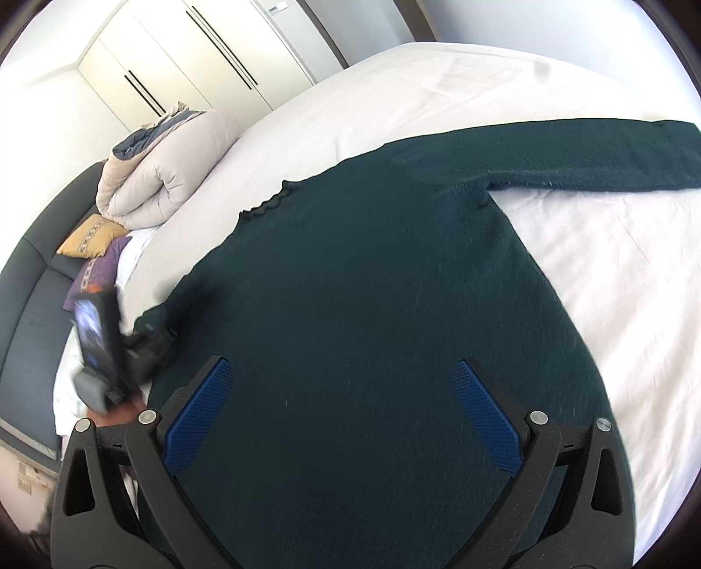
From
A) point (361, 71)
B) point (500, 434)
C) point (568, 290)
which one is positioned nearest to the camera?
point (500, 434)

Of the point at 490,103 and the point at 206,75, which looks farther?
the point at 206,75

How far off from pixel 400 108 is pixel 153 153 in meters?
1.183

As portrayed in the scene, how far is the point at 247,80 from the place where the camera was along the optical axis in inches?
77.16

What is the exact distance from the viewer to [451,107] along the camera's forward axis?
404mm

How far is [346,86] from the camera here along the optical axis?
0.855 m

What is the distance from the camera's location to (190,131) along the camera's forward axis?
113.7 cm

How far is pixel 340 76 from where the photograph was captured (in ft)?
3.479

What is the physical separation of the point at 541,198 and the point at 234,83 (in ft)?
9.322

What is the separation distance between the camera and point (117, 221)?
1.161m

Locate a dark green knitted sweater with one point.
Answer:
(386, 262)

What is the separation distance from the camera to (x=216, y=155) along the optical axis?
4.165 feet

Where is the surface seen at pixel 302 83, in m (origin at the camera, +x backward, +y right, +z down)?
(-2.030, -0.368, -1.885)

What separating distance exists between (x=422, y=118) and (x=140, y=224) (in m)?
1.463

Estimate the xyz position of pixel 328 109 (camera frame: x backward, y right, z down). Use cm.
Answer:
(-78.0, -4.5, -58.8)

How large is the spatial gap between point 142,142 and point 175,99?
1615 mm

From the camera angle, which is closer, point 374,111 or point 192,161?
point 374,111

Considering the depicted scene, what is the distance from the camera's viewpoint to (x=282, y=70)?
1.923 m
